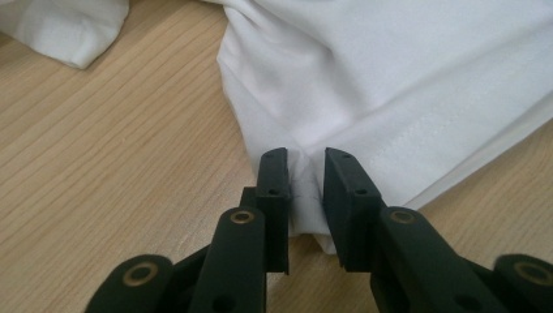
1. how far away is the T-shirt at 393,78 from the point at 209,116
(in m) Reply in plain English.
The real-world distance between the point at 209,116 and the T-shirt at 393,78 is approximately 0.083 m.
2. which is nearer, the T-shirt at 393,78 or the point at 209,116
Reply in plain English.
Comparing how far the T-shirt at 393,78 and the point at 209,116 are from the camera, the nearer is the T-shirt at 393,78.
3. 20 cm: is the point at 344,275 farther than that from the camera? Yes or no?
no
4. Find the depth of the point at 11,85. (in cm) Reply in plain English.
Relative to the camera, the point at 11,85 sits at a depth of 15.3 cm.
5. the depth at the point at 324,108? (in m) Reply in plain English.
The point at 324,108 lies at roughly 0.114 m from the camera.
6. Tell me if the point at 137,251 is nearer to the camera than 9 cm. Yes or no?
no
